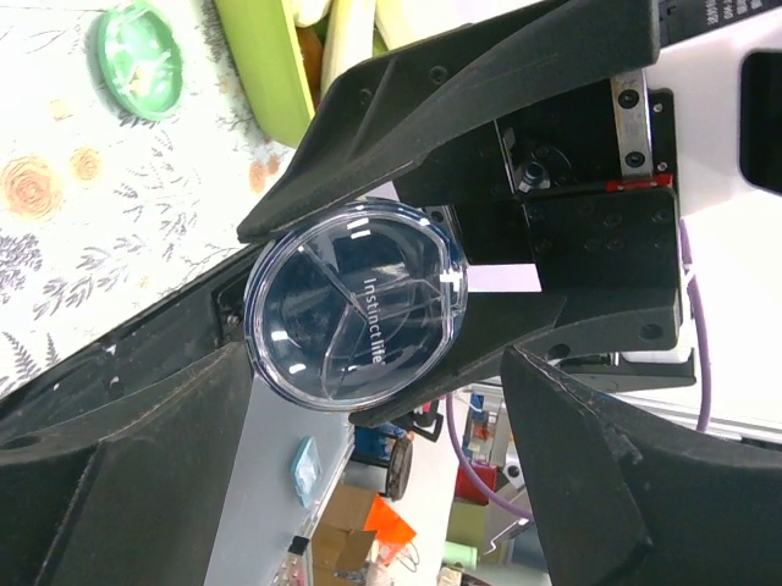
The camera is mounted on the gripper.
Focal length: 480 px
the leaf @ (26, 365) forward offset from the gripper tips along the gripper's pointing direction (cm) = 7
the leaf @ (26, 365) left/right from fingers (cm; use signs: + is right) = -21
